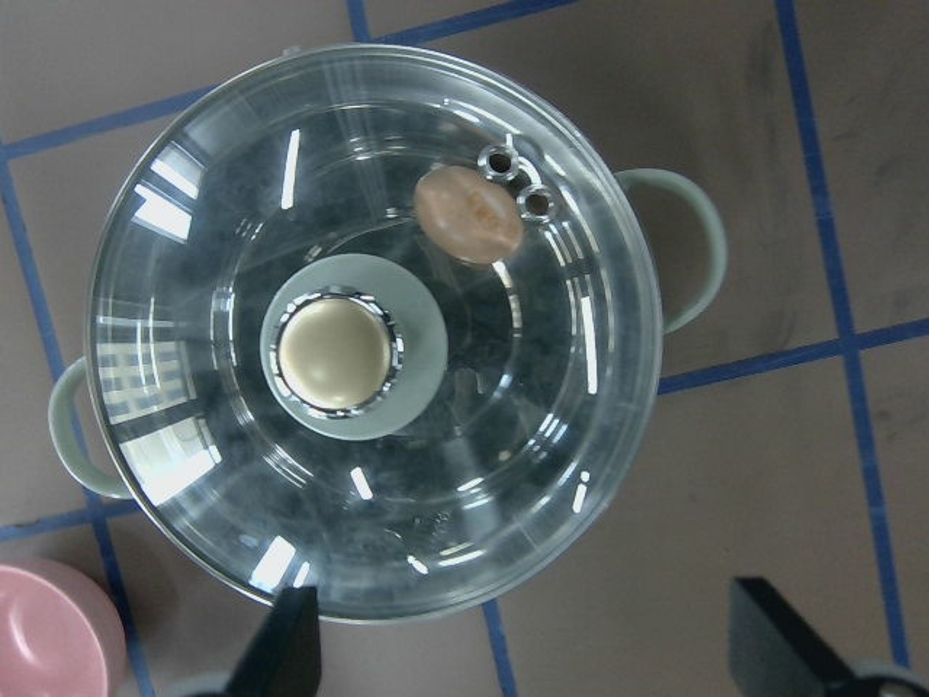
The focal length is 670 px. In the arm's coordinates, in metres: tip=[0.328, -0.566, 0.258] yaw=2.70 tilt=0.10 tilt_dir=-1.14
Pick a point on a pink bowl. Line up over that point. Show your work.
Pink bowl: pixel (63, 639)
Where the gripper would land: (522, 433)
Gap right in the image ≈ -0.297 m
Gap up in the image ≈ -0.133 m
Image right, in the arm's axes = (cos(yaw), sin(yaw)) = (cos(2.70), sin(2.70)) = (-0.904, 0.427)
Image up, in the arm's axes = (-sin(yaw), cos(yaw)) = (-0.427, -0.904)
Move = gap right · image right + gap up · image up = -0.297 · (-0.904, 0.427) + (-0.133) · (-0.427, -0.904) = (0.325, -0.007) m
Goal = tip + move = (0.328, -0.566) + (0.325, -0.007) = (0.653, -0.573) m
Length of the move = √(0.325² + (-0.007)²) = 0.325 m
Lined up already (within 0.02 m)? 0.325 ≥ 0.02, so no
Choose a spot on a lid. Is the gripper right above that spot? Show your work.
Lid: pixel (375, 320)
Where the gripper would land: (522, 433)
Gap right in the image ≈ -0.044 m
Gap up in the image ≈ 0.067 m
Image right, in the arm's axes = (cos(yaw), sin(yaw)) = (cos(2.70), sin(2.70)) = (-0.904, 0.427)
Image up, in the arm's axes = (-sin(yaw), cos(yaw)) = (-0.427, -0.904)
Move = gap right · image right + gap up · image up = -0.044 · (-0.904, 0.427) + 0.067 · (-0.427, -0.904) = (0.011, -0.079) m
Goal = tip + move = (0.328, -0.566) + (0.011, -0.079) = (0.339, -0.645) m
Length of the move = √(0.011² + (-0.079)²) = 0.080 m
Lined up (within 0.02 m)? 0.080 ≥ 0.02, so no
